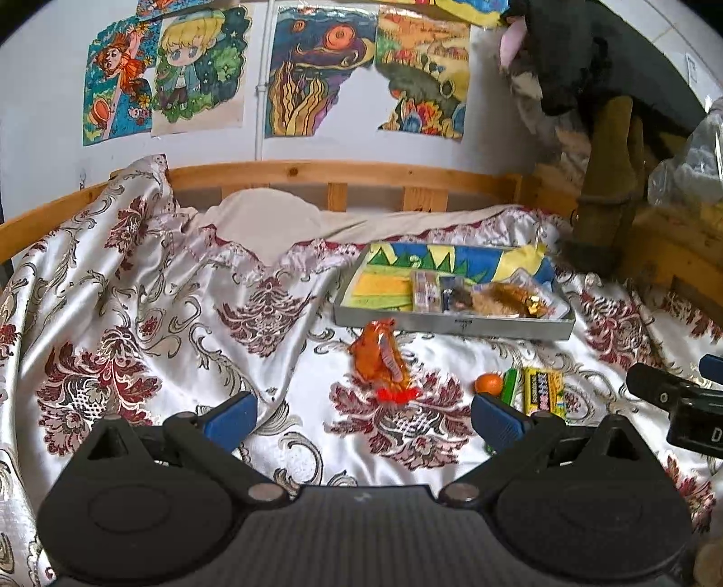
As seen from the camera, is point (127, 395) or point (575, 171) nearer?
point (127, 395)

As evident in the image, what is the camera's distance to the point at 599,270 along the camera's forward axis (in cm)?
51.7

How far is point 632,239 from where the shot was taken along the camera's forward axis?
19.58 inches

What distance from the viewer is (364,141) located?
77.1 centimetres

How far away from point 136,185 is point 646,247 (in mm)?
982

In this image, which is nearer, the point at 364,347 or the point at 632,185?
the point at 364,347

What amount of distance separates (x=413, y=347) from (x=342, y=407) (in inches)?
5.39

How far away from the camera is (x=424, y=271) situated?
555 mm

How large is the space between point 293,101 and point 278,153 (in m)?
0.140

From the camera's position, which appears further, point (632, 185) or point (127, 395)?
point (632, 185)

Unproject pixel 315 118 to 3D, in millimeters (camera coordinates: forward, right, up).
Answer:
(723, -123, 486)

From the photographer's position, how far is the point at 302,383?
35.4 cm

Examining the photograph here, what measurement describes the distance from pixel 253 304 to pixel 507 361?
0.386 metres

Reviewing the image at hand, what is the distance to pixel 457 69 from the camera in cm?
69.6

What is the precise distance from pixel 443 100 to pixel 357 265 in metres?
0.540

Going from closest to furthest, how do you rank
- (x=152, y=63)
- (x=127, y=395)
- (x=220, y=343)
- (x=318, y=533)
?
1. (x=318, y=533)
2. (x=127, y=395)
3. (x=220, y=343)
4. (x=152, y=63)

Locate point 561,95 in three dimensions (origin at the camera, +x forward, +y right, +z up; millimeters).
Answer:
(426, 349, 389)

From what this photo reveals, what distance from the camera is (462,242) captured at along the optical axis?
0.688 metres

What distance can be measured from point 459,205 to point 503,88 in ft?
1.284

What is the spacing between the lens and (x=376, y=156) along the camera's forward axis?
79.5 centimetres

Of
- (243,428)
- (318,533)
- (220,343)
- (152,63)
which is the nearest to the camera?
(318,533)

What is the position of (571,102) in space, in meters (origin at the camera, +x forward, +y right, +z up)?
(0.430, 0.372, 0.382)

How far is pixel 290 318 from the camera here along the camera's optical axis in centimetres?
48.2
